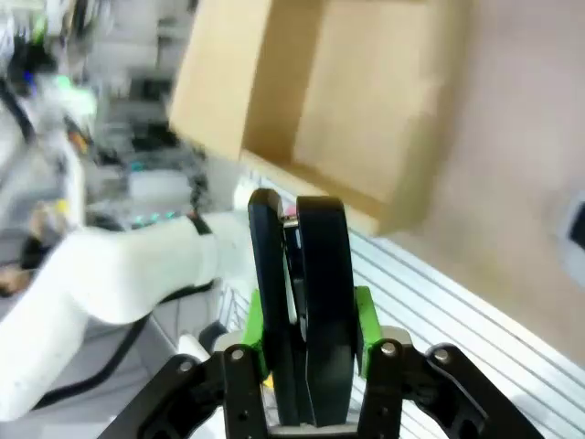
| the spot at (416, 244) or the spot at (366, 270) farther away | the spot at (366, 270) |
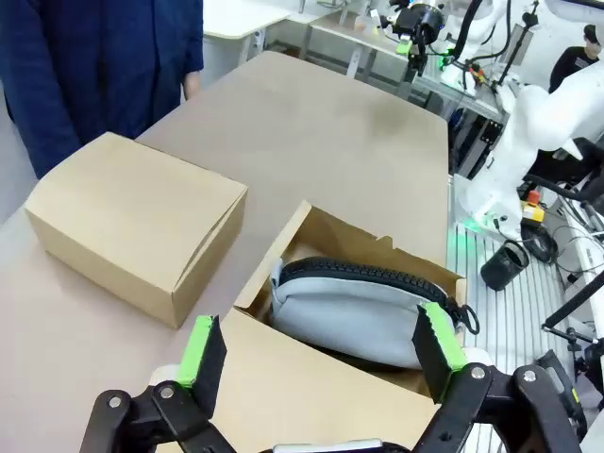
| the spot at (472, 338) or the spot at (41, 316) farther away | the spot at (472, 338) |
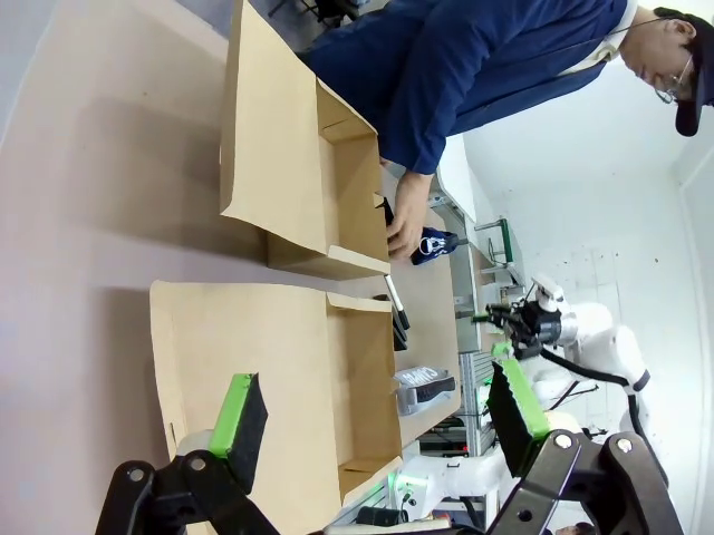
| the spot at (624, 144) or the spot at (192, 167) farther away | the spot at (624, 144) |
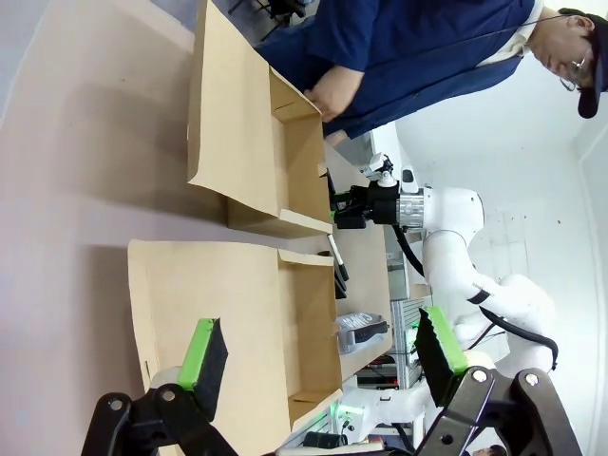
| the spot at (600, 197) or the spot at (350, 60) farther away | the spot at (600, 197) |
